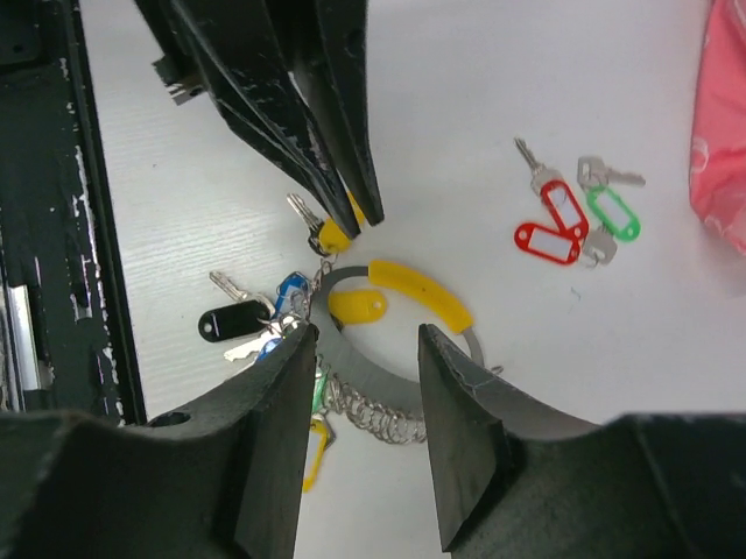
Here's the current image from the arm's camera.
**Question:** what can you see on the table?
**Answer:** keys with colourful tags, a grey and yellow loop, a coiled chain, some pinkish-red material

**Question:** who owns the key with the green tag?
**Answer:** i can't tell who owns it from the photo.

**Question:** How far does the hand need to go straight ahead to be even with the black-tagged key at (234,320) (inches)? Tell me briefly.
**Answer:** 3.5 in forward.

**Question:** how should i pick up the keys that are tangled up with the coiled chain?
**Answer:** lift them slowly and gently work them free of the coil rather than yanking.

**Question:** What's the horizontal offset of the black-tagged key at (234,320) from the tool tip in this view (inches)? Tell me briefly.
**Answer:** Estimate: 3.5 in to the left.

